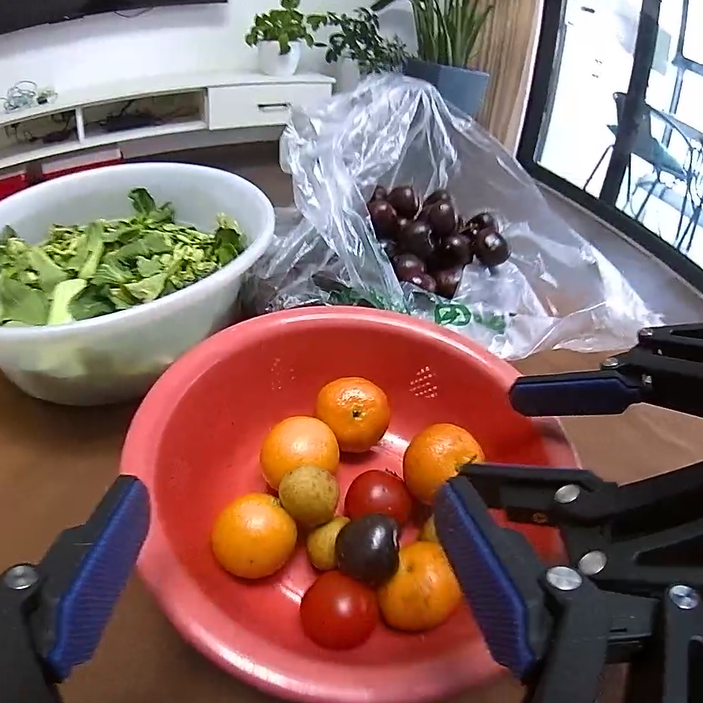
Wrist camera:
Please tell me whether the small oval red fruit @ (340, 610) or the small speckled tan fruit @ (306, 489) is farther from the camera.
the small speckled tan fruit
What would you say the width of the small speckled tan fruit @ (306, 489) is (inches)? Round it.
1in
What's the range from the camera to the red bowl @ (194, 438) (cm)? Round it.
20cm
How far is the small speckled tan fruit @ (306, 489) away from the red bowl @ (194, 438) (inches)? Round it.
2in
